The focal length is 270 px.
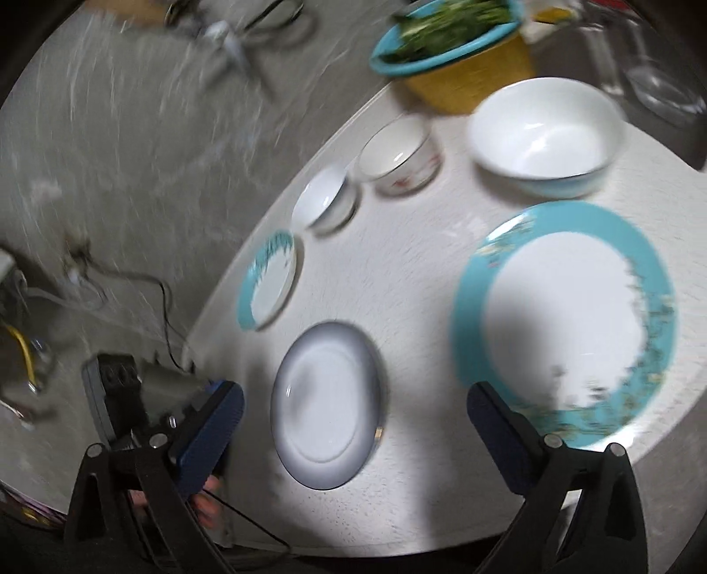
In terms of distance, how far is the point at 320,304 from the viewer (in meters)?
0.36

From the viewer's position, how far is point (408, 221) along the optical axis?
29.5cm

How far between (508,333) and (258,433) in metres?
0.37

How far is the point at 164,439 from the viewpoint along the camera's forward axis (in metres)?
0.06

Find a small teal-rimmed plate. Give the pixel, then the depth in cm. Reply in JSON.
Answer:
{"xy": [269, 283], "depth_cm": 50.6}

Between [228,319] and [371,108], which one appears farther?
[228,319]

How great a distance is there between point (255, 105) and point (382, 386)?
1.756 ft

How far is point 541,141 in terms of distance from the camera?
0.609ft

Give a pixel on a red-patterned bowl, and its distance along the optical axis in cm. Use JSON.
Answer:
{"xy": [397, 154], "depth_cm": 32.6}

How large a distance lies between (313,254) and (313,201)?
0.09 meters

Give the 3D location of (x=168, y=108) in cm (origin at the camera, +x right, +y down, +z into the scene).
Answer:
(-36.4, -38.6, 33.0)

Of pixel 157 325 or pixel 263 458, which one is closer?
pixel 263 458

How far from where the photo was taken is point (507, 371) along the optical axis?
0.17 metres

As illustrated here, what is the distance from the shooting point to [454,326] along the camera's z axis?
0.20m

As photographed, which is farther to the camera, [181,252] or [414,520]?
[181,252]

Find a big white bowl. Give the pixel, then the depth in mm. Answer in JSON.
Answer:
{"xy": [547, 132], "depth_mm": 181}

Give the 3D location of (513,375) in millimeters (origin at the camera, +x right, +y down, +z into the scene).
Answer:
(113, 50, 164)

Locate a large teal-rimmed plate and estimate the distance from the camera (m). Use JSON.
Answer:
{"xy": [566, 326], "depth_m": 0.147}

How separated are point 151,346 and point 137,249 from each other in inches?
13.23

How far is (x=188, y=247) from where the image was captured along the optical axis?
1.664ft

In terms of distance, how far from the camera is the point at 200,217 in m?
0.47

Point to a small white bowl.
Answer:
(324,198)
